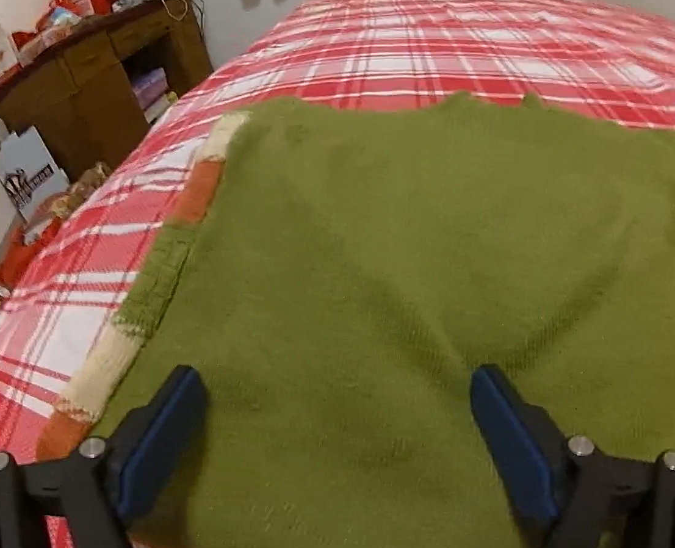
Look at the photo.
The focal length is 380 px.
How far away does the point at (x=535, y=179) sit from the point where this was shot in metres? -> 0.161m
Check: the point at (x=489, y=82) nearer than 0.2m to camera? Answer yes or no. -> no
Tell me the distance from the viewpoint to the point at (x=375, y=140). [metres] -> 0.198m
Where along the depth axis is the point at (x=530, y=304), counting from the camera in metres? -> 0.112m
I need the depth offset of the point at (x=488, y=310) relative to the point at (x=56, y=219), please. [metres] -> -0.946m
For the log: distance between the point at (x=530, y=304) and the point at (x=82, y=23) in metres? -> 1.623m
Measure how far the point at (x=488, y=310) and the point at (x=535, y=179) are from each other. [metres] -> 0.090m
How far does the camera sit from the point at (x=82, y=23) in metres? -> 0.926m
